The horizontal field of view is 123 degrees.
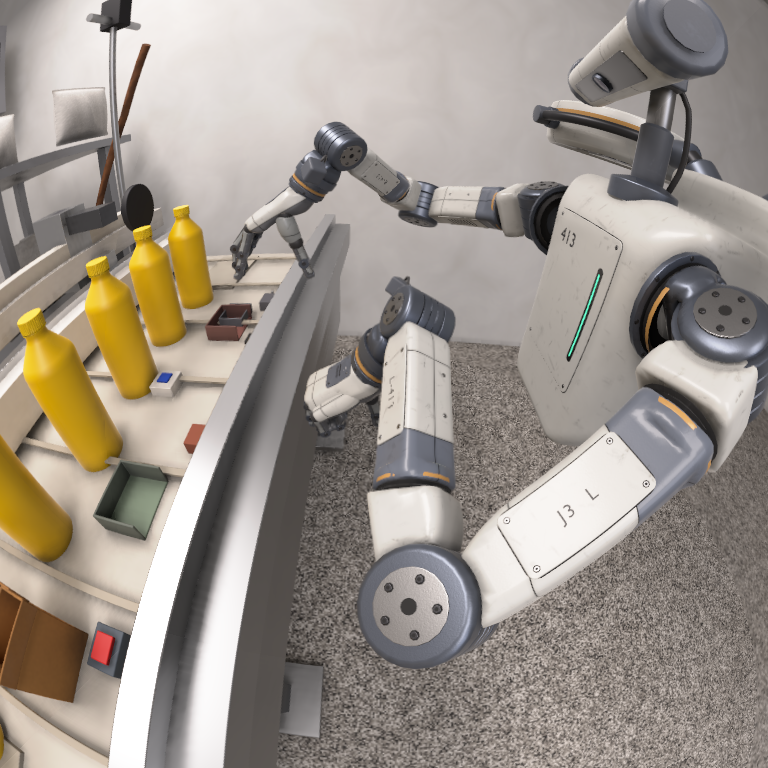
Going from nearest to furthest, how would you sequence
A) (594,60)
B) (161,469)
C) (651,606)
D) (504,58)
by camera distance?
(594,60) → (161,469) → (651,606) → (504,58)

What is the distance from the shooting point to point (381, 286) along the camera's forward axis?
7.122 ft

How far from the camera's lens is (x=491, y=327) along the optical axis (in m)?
2.352

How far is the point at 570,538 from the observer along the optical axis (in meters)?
0.160

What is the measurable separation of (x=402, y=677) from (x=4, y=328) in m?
1.550

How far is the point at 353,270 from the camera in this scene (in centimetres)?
210.0

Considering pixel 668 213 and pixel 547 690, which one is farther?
pixel 547 690

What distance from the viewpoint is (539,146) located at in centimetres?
155.6

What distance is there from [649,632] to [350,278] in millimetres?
2446

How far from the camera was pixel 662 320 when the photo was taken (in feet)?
0.771

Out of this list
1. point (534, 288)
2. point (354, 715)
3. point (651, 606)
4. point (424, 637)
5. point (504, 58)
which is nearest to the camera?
point (424, 637)

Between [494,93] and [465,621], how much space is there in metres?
2.135

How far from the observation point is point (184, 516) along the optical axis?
329 mm

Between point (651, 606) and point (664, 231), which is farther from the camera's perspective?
point (651, 606)

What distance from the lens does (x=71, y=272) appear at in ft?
2.475

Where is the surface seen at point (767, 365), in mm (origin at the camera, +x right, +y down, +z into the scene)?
(232, -11, 125)

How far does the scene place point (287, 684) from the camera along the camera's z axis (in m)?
0.783

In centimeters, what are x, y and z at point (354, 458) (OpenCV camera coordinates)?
(-13.6, 34.4, 162.2)

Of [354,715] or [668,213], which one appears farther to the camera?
[354,715]

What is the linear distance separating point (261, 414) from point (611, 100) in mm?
616

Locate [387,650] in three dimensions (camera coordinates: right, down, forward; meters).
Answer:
(0.002, 0.156, 0.169)

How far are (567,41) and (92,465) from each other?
2609 mm

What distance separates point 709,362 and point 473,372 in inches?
80.95
